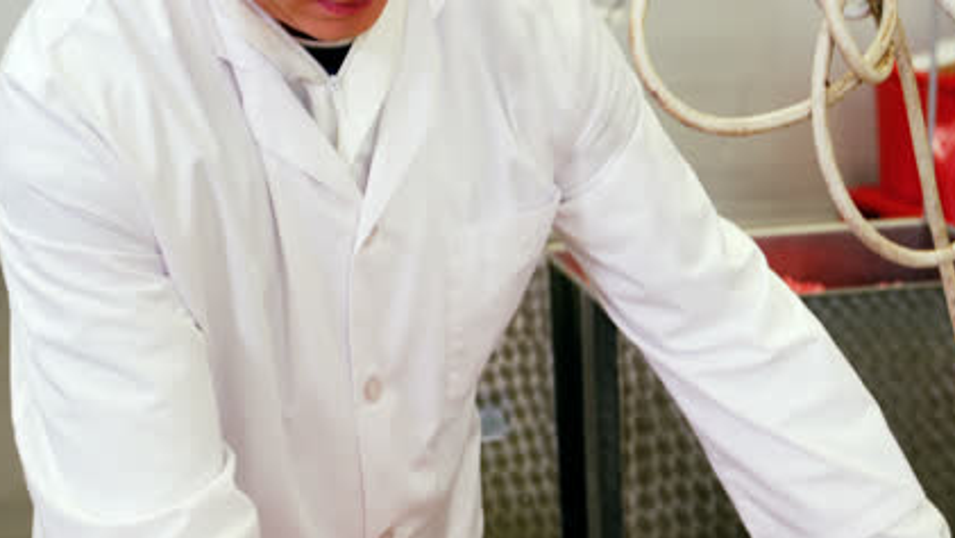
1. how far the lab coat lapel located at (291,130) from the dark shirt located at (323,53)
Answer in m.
0.10 meters.
